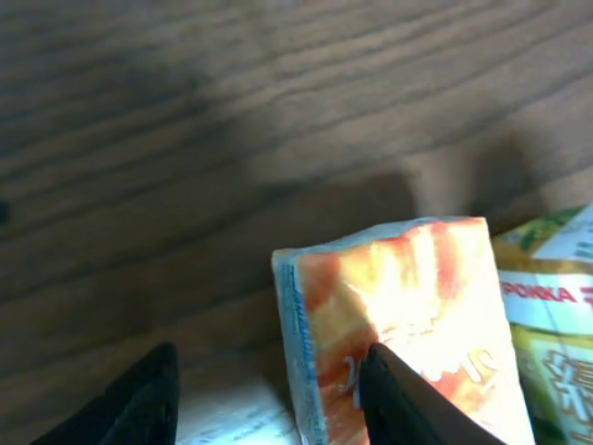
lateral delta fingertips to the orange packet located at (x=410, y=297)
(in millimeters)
Close to 34mm right.
